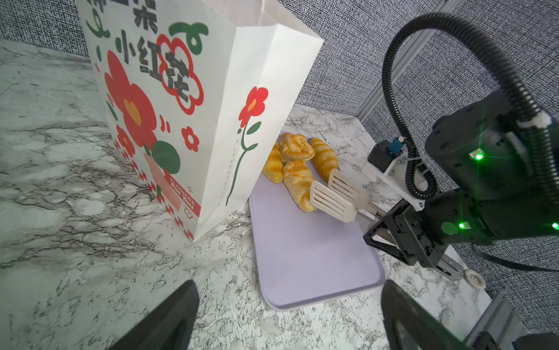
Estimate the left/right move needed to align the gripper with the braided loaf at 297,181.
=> 0.023 m to the right
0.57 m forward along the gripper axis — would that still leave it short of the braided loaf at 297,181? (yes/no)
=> no
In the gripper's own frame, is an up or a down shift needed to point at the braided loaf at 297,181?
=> down
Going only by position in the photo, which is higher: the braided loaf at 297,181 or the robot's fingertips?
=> the braided loaf at 297,181
